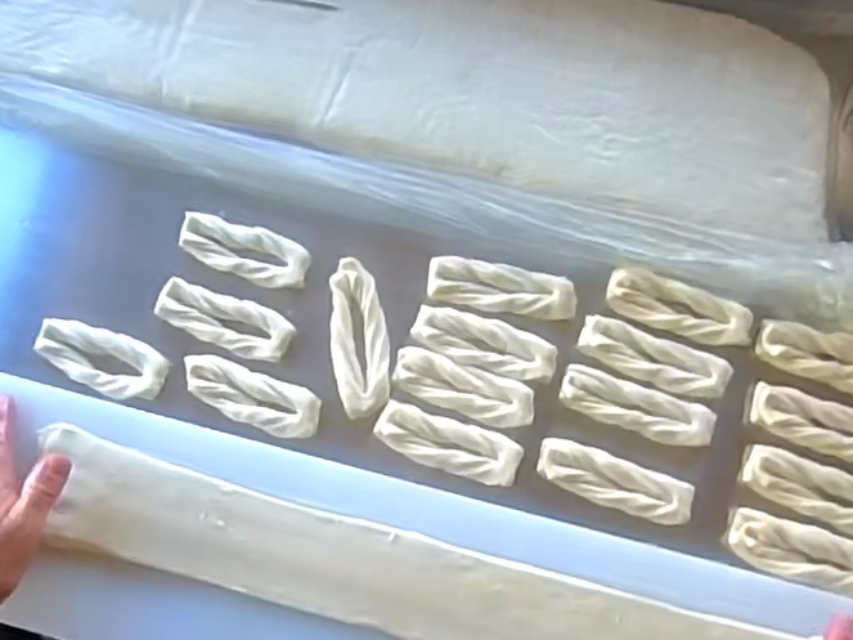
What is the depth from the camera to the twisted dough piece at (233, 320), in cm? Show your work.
Edges: (159, 294), (289, 348)
Real size across the view ≈ 10.8 cm
Size in the image = √((289 - 159)² + (348 - 294)²) = 141 px
Focal length ≈ 790 px
Depth = focal length · real size / size in the image = 790 · 10.8 / 141 = 60.5 cm
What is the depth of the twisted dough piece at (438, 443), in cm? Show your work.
Edges: (375, 422), (518, 468)
Real size across the view ≈ 11.1 cm
Size in the image = √((518 - 375)² + (468 - 422)²) = 150 px
Depth = focal length · real size / size in the image = 790 · 11.1 / 150 = 58.5 cm
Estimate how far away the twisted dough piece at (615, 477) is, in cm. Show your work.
Edges: (538, 455), (691, 514)
Real size across the view ≈ 12.0 cm
Size in the image = √((691 - 538)² + (514 - 455)²) = 164 px
Depth = focal length · real size / size in the image = 790 · 12.0 / 164 = 57.8 cm
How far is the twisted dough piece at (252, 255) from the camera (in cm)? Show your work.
Edges: (180, 228), (307, 273)
Real size across the view ≈ 10.5 cm
Size in the image = √((307 - 180)² + (273 - 228)²) = 135 px
Depth = focal length · real size / size in the image = 790 · 10.5 / 135 = 61.4 cm
